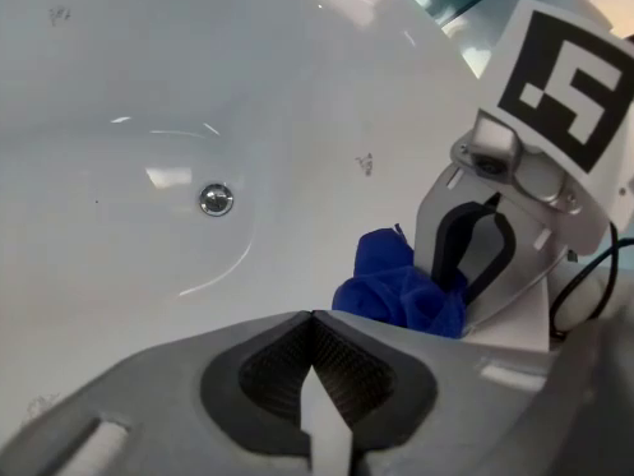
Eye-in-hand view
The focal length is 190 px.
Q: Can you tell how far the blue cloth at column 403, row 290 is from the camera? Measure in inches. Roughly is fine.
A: 5 inches
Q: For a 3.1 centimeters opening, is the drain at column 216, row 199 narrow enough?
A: No
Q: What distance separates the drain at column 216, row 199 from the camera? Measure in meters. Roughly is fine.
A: 0.36 meters
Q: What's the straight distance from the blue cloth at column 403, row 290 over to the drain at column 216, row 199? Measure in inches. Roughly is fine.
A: 14 inches
